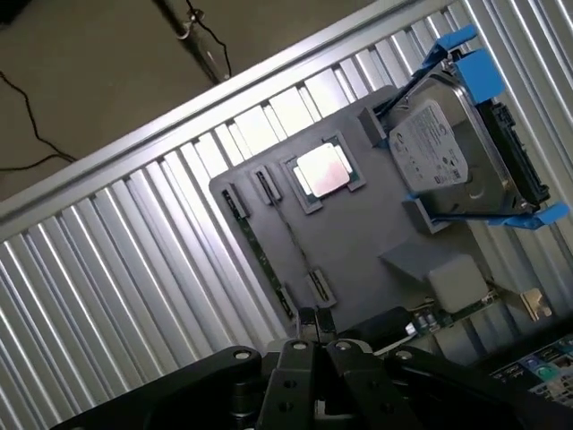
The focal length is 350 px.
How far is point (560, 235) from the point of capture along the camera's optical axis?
13.68 inches

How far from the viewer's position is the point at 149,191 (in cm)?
35.5

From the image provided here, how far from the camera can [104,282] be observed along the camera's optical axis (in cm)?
35.8

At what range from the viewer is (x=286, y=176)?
332 millimetres

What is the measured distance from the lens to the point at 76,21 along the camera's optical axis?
116.4cm

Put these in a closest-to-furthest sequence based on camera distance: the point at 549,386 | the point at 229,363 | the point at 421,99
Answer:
the point at 229,363
the point at 421,99
the point at 549,386

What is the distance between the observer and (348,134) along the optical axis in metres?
0.340

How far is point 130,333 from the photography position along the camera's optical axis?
1.174 feet

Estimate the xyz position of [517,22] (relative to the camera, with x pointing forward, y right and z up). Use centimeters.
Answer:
(34.5, 23.0, 19.4)

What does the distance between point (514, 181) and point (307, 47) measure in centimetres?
23.7

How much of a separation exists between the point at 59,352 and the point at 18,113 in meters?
1.164

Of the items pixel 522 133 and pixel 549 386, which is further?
pixel 522 133

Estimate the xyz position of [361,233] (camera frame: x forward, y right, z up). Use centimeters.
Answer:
(34.2, 7.3, -1.4)

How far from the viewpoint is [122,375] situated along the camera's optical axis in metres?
0.359

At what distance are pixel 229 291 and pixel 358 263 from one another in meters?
0.131

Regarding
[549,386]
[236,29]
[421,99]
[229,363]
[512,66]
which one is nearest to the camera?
[229,363]

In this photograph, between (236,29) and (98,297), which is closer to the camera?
(98,297)

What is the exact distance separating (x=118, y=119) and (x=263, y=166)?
1.028m

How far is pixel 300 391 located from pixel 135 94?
1.262 meters

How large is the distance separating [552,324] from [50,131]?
1395mm

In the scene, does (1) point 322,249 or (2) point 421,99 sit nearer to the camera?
(2) point 421,99

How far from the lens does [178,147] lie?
0.355 metres

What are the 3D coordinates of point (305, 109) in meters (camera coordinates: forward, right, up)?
(0.348, 0.020, 0.108)
